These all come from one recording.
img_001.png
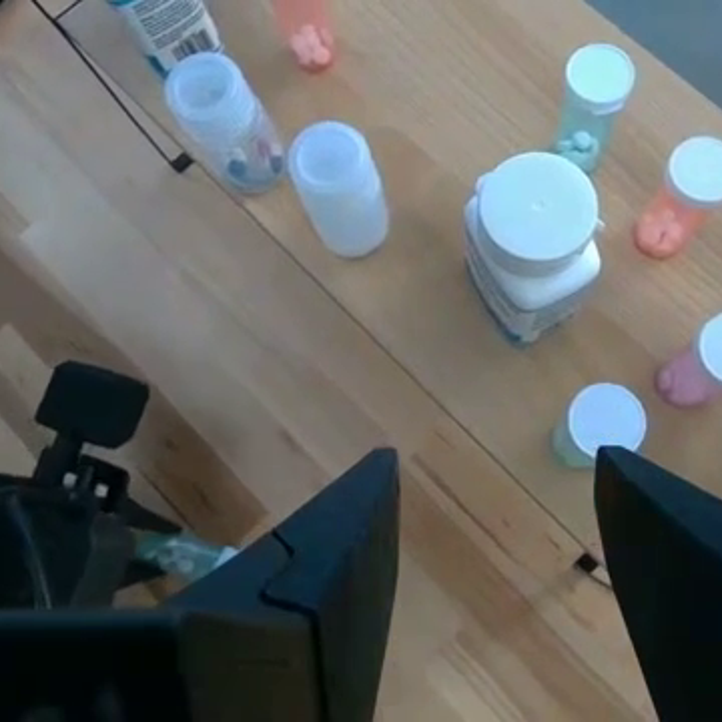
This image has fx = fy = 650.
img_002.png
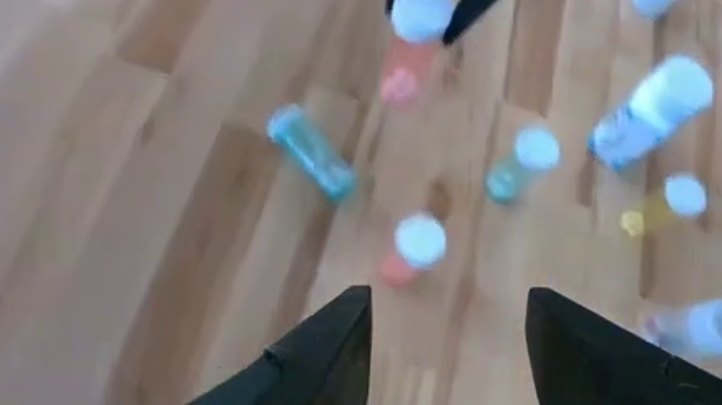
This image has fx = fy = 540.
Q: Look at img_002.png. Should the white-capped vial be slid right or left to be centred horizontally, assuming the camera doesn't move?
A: left
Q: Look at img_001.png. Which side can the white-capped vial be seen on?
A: left
